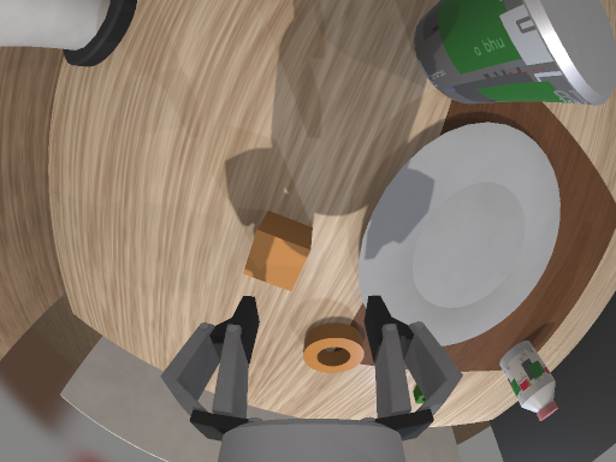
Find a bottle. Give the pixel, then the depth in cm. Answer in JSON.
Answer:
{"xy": [528, 379], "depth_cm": 18.3}

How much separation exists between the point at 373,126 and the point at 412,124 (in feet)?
0.090

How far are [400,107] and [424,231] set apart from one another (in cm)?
9.1

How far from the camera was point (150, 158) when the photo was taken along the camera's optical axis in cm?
16.0

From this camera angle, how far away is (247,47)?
127mm

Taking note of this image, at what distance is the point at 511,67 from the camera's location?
0.056 m

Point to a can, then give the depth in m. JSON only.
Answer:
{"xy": [501, 69], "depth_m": 0.063}

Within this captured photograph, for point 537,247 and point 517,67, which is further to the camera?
point 537,247

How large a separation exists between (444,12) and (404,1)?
0.200 ft

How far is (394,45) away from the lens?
0.399 feet

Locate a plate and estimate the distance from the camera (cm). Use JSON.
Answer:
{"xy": [462, 231], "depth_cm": 16.7}

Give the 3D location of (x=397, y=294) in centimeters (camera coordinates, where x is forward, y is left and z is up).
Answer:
(18.6, -7.3, -5.2)

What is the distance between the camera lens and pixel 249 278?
0.199 metres

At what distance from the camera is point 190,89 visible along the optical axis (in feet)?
0.457

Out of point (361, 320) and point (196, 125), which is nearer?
point (196, 125)

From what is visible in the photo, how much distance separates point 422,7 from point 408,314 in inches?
9.72

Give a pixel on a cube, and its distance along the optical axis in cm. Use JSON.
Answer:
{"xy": [279, 250], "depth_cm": 14.7}

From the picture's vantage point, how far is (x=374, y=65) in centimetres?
12.9

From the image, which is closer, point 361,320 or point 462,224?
point 462,224

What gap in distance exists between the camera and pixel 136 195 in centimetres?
17.4

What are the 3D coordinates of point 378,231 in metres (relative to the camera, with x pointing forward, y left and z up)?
(0.161, -0.048, 0.000)
